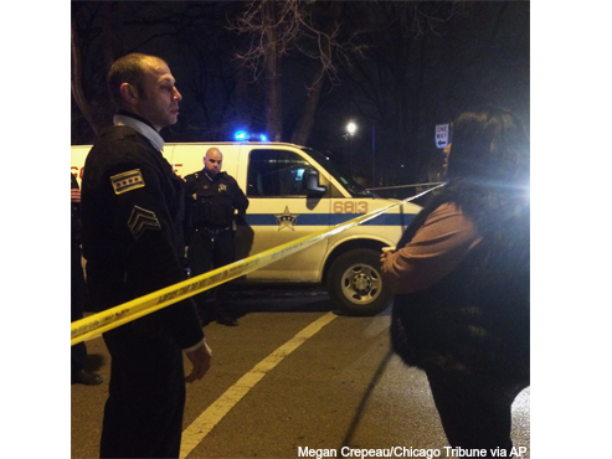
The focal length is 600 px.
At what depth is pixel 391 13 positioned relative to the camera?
1737 cm

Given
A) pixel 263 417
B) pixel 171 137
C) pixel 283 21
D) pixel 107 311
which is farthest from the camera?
pixel 171 137

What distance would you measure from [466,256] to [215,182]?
469cm

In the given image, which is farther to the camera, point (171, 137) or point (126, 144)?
point (171, 137)

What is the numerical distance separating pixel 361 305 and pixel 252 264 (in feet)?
13.9

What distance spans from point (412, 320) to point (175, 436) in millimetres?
981

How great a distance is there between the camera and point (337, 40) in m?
14.1

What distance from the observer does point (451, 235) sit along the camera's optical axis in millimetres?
2036

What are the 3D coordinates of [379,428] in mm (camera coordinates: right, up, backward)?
(460, -1252, -3749)

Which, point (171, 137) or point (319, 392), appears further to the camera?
point (171, 137)

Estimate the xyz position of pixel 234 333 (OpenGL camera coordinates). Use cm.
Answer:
(-77, -111, -634)

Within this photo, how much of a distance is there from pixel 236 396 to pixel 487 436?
2.61 meters

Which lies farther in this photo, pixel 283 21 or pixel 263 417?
pixel 283 21

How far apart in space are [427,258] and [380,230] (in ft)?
15.4

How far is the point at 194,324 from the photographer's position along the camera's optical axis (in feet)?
6.60

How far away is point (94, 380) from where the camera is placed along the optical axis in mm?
4731

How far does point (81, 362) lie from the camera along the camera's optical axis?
4792mm

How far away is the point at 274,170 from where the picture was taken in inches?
278

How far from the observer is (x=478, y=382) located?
210 cm

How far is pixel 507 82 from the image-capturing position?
20.9 m

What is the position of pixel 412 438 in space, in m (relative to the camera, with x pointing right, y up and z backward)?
(0.64, -1.26, -3.59)

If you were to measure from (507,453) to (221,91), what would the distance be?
921 inches

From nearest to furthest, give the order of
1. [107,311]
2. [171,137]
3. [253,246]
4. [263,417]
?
[107,311] → [263,417] → [253,246] → [171,137]
